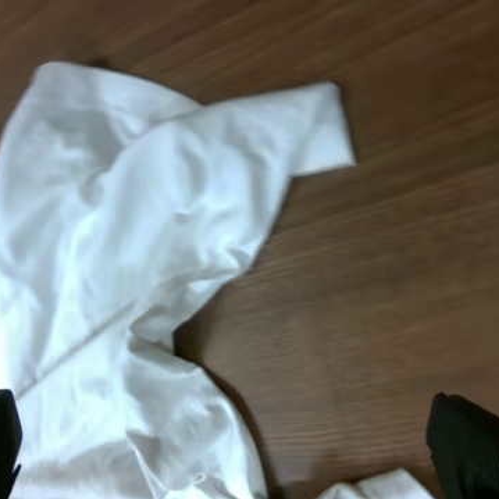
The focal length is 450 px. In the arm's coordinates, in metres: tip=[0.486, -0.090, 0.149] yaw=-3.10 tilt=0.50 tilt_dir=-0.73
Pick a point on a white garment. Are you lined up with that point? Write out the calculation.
White garment: at (131, 195)
Where the gripper would land: (342, 289)
Offset right in the image ~ -0.135 m
Offset up in the image ~ 0.051 m
Image right, in the arm's axes = (cos(yaw), sin(yaw)) = (cos(-3.10), sin(-3.10)) = (-0.999, -0.042)
Image up, in the arm's axes = (-sin(yaw), cos(yaw)) = (0.042, -0.999)
Move = offset right * image right + offset up * image up = -0.135 * (-0.999, -0.042) + 0.051 * (0.042, -0.999) = (0.137, -0.045) m
Goal = tip + move = (0.486, -0.090) + (0.137, -0.045) = (0.623, -0.135) m
Distance to move = sqrt(0.137**2 + (-0.045)**2) = 0.144 m
Lined up (within 0.02 m)? 0.144 >= 0.02, so no
